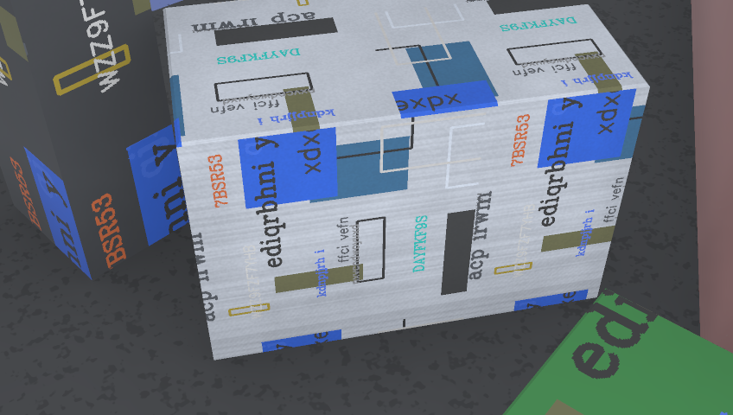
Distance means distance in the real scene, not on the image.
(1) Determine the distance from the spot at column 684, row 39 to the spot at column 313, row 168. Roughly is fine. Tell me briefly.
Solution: Just about 9 inches.
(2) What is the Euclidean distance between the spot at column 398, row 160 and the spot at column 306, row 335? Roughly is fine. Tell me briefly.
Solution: That's roughly 3 inches.
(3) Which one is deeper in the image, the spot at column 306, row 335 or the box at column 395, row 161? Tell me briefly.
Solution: I'd go with the spot at column 306, row 335.
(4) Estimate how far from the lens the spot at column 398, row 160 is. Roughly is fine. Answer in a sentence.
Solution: The camera is 9 inches from the spot at column 398, row 160.
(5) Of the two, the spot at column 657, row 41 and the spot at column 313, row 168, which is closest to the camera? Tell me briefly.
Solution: The spot at column 313, row 168 is in front.
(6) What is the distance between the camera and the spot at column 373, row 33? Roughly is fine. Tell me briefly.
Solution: It's about 10 inches away.
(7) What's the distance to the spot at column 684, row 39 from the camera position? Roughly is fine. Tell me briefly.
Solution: It's 16 inches away.
